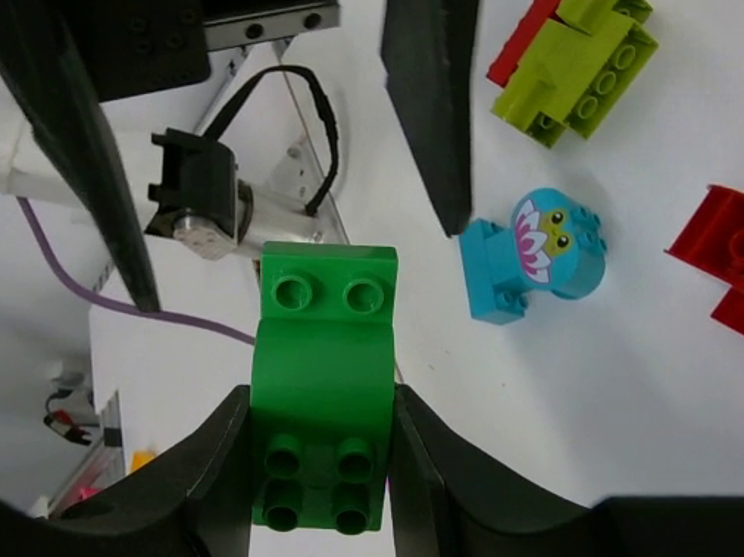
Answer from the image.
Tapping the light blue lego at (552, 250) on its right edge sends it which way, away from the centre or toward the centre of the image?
Toward the centre.
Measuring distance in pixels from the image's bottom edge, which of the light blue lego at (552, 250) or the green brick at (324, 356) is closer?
The green brick.
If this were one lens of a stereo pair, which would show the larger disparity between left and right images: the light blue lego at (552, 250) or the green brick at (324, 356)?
The green brick.
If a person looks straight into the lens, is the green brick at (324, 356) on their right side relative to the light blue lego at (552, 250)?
Yes.
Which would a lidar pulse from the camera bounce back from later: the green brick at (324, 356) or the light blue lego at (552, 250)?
The light blue lego.
